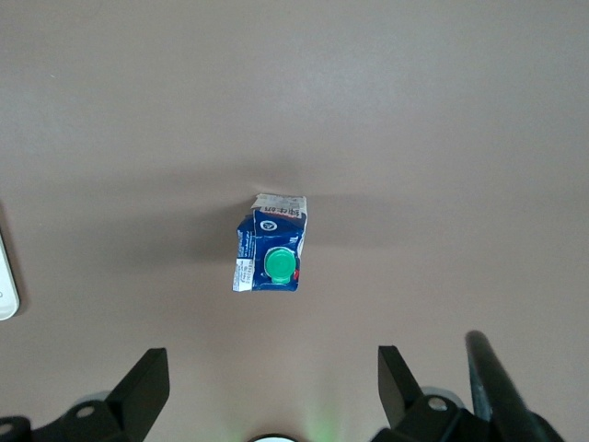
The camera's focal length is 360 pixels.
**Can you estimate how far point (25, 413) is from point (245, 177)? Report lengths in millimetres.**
It's about 602 millimetres.

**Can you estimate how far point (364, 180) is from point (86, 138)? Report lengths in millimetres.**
It's about 420 millimetres.

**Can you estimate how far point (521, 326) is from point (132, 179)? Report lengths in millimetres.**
It's about 699 millimetres.

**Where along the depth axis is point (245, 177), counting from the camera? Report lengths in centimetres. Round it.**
It's 54 centimetres away.

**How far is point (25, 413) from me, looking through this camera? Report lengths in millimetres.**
The depth is 648 millimetres.

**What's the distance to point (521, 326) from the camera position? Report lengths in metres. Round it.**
Estimated at 0.62 metres.

